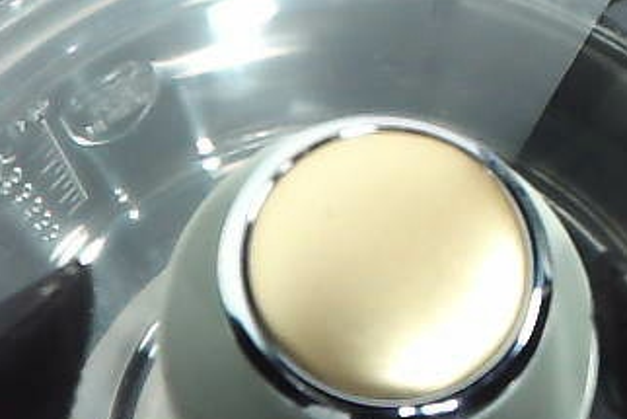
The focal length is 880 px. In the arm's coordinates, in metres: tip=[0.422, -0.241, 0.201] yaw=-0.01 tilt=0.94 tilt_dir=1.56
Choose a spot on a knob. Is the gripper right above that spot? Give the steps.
Knob: at (386, 318)
Spot straight below the gripper: (341, 284)
Gap right in the picture: about 0.006 m
Gap up in the picture: about -0.008 m
Picture right, in the arm's axes = (cos(yaw), sin(yaw)) = (cos(-0.01), sin(-0.01)) = (1.000, -0.010)
Picture up, in the arm's axes = (-sin(yaw), cos(yaw)) = (0.010, 1.000)
Move = gap right * picture right + gap up * picture up = 0.006 * (1.000, -0.010) + (-0.008) * (0.010, 1.000) = (0.006, -0.008) m
Goal = tip + move = (0.422, -0.241) + (0.006, -0.008) = (0.428, -0.249) m
Length of the move = sqrt(0.006^2 + (-0.008)^2) = 0.010 m
Lined up (within 0.02 m)? 0.010 < 0.02, so yes
